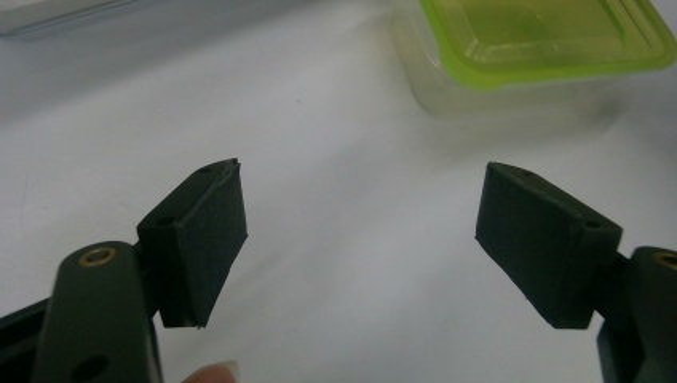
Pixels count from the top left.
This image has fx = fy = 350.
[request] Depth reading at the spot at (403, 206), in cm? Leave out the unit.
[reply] 17.8
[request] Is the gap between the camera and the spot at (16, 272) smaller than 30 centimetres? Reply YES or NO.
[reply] YES
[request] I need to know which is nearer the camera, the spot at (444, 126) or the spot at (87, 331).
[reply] spot at (87, 331)
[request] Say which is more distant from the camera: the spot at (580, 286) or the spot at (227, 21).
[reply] spot at (227, 21)
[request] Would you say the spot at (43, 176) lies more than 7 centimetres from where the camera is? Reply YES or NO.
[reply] YES
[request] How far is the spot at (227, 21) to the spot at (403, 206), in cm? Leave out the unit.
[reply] 14.4
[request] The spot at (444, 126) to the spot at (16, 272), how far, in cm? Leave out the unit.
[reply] 21.1
